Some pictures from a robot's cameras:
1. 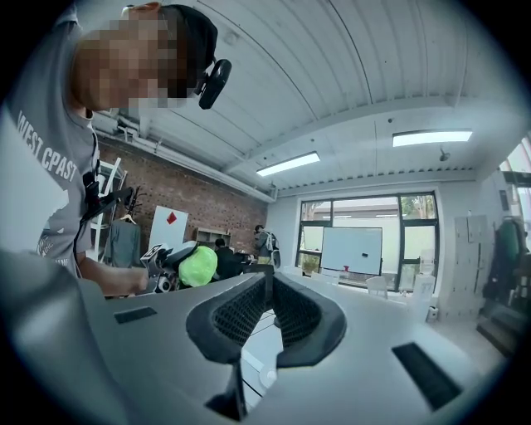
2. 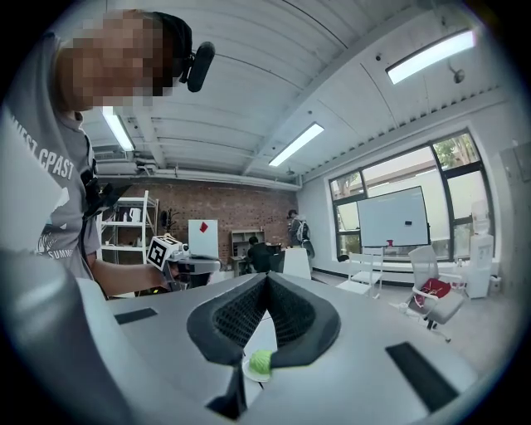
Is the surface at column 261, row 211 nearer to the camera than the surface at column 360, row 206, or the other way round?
The surface at column 360, row 206 is closer to the camera.

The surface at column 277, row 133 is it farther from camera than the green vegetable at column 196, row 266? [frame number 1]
yep

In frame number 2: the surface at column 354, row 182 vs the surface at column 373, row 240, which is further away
The surface at column 354, row 182 is further.

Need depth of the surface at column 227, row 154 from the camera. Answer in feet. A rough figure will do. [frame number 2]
Looks like 8 feet.

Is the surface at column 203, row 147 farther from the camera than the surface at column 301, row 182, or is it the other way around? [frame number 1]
The more distant is the surface at column 301, row 182.

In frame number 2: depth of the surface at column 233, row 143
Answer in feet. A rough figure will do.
Roughly 7 feet from the viewpoint.

